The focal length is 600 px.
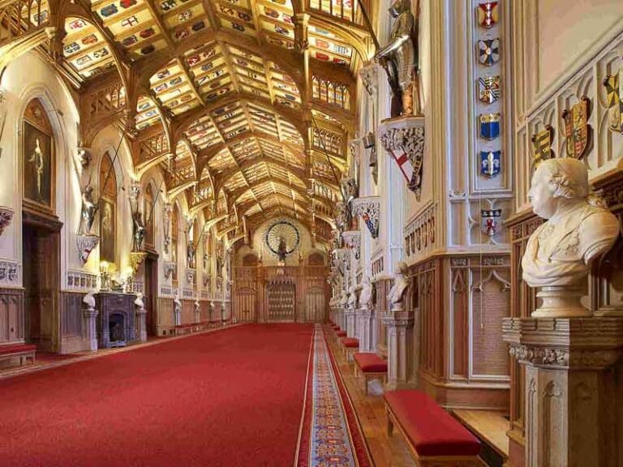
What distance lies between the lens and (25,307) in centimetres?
1436

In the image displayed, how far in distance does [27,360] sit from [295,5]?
350 inches

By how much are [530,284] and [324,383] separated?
6266 mm

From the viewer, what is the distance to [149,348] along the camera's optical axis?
54.5 ft

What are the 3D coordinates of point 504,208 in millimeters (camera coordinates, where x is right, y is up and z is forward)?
(1822, 233, 5609)

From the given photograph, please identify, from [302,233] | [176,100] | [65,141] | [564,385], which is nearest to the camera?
[564,385]

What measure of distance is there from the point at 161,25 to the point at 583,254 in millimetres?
14815

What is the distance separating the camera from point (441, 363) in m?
5.83

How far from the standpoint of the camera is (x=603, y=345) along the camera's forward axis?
90.2 inches

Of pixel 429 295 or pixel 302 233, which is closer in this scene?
pixel 429 295

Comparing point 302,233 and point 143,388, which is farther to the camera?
point 302,233

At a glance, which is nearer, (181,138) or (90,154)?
(90,154)

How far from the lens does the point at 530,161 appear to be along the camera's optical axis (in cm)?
416

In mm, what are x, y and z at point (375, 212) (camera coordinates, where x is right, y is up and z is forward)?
(1269, 407, 11719)

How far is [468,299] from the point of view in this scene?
5.67m

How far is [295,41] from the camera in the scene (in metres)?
12.6

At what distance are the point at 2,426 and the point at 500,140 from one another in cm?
561

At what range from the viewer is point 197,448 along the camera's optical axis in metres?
4.90

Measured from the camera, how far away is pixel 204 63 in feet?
61.6

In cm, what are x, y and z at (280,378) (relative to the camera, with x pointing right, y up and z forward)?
(-49, -226, 928)

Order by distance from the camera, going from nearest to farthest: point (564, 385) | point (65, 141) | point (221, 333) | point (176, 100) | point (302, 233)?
point (564, 385) → point (65, 141) → point (176, 100) → point (221, 333) → point (302, 233)

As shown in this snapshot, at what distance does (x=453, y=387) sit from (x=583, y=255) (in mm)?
3367

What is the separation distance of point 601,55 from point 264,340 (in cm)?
1718
